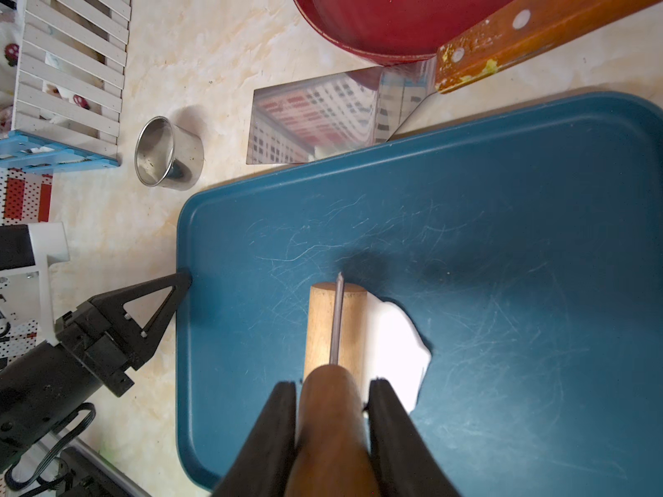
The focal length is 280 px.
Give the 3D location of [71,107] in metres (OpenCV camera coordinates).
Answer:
(-0.331, -0.167, 0.346)

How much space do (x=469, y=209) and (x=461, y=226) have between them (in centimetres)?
1.1

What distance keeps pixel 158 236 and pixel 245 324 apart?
6.21 inches

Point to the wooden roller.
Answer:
[327, 327]

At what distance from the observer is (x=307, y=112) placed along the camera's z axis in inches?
9.19

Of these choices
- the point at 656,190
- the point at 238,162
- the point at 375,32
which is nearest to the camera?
the point at 656,190

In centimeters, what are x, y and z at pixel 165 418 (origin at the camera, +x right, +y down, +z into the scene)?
(-17.8, 16.9, 29.8)

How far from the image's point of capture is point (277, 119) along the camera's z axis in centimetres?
24.8

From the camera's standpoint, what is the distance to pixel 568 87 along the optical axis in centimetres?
15.9

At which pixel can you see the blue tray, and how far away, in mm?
(532,215), 161 mm

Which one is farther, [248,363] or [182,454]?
[182,454]

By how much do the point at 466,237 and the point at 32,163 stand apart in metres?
0.611

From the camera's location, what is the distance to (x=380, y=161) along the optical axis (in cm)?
20.1

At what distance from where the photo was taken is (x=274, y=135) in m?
0.248

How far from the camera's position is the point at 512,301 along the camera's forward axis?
16.4cm

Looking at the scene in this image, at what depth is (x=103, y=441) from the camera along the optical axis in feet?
1.142

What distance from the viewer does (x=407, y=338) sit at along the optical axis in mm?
185

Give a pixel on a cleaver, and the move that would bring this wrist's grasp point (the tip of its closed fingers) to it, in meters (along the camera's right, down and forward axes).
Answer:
[318,116], offset (-0.011, -0.151, 0.133)

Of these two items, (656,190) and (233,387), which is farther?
(233,387)

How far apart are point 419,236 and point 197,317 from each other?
224 mm
